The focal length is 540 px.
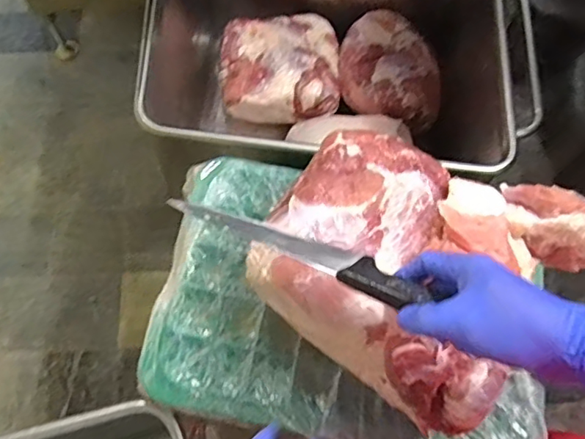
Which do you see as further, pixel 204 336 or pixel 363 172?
pixel 204 336

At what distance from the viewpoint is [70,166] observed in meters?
1.580

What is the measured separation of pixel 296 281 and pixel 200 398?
21.7cm

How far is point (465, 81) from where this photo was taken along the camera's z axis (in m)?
1.461

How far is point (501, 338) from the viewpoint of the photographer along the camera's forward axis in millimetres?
397

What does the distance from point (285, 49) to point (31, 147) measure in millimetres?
830

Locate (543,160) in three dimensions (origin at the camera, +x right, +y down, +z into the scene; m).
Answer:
(0.761, -0.182, 1.656)

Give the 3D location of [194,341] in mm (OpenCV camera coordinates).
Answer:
(-129, 159, 723)

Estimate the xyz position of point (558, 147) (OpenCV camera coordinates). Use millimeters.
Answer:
(787, -216, 1612)

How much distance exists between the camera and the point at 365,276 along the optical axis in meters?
0.480

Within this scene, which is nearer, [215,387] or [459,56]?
[215,387]

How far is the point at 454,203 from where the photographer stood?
0.611 meters

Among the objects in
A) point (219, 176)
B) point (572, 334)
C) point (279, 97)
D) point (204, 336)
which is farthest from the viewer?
point (279, 97)

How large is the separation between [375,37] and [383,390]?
39.13 inches

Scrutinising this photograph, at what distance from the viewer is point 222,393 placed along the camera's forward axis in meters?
0.700

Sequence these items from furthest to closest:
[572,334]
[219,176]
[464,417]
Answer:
[219,176] → [464,417] → [572,334]

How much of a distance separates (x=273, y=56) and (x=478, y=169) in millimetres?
645

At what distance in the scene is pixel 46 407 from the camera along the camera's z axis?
135.4 cm

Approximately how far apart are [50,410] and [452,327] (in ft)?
4.081

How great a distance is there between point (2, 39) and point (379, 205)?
1697 millimetres

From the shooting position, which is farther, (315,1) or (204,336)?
(315,1)

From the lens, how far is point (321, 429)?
0.689 metres

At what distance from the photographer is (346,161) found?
660 mm
